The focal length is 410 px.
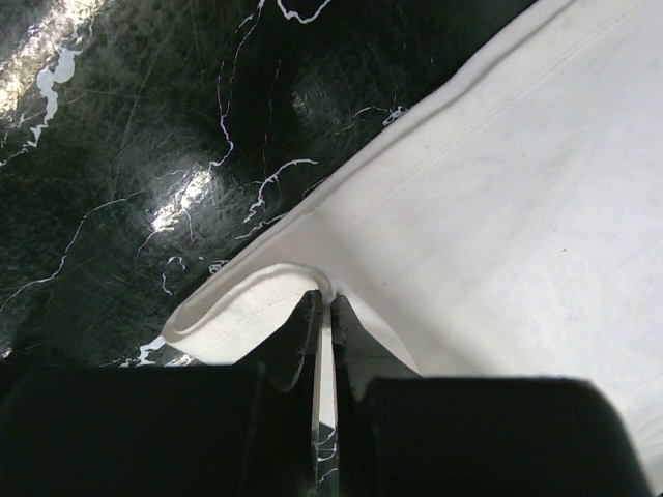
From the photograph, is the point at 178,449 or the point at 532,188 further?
the point at 532,188

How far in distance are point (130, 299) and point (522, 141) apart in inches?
7.54

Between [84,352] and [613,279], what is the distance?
308mm

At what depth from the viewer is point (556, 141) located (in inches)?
7.19

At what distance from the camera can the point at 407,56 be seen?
148 millimetres

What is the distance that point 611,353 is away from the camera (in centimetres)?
30.9

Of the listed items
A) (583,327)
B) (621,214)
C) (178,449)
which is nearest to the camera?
(178,449)

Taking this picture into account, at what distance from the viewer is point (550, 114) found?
0.174 meters

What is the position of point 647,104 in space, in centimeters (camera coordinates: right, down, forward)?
(14.3, -6.7, 18.2)

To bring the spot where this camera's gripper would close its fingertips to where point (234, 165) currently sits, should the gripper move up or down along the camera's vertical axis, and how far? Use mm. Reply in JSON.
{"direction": "up", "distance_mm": 53}

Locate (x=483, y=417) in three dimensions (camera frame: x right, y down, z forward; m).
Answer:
(0.012, 0.013, 0.032)

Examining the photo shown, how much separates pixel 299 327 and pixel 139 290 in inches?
4.34

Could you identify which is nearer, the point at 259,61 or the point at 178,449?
the point at 178,449

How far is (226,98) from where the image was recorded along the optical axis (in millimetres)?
143

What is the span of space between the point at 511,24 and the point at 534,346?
0.212 metres

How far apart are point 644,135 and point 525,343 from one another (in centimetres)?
14.6

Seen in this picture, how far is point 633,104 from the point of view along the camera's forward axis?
0.591 ft

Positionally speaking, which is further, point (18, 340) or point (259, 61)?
point (18, 340)

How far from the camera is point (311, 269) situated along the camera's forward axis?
18.5cm

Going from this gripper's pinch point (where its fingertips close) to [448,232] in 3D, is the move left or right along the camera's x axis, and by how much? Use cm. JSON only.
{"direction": "right", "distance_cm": 5.9}

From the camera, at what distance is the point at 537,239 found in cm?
21.7

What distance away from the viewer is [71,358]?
0.198 m

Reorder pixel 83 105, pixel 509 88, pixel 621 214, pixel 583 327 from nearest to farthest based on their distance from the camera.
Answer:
1. pixel 83 105
2. pixel 509 88
3. pixel 621 214
4. pixel 583 327

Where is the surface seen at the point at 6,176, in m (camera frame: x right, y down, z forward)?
(-0.117, -0.027, 0.143)

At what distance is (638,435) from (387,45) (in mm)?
492

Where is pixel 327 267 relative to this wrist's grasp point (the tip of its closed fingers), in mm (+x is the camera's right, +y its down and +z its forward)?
(-1, -12, 49)

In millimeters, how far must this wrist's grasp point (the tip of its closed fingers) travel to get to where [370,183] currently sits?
58
